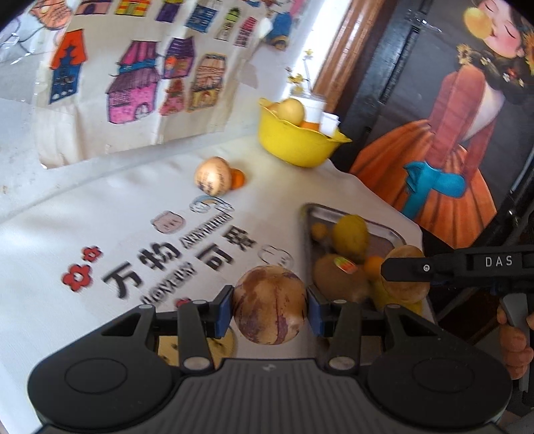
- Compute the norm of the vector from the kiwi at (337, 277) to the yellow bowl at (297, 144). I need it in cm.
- 31.6 cm
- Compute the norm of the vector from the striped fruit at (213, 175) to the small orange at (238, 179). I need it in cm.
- 5.5 cm
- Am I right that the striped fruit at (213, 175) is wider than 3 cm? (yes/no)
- yes
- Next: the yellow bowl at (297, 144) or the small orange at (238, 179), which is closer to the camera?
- Closer: the small orange
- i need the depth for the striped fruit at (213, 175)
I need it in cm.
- About 31.5 cm from the camera.
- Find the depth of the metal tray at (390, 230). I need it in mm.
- Roughly 411 mm.
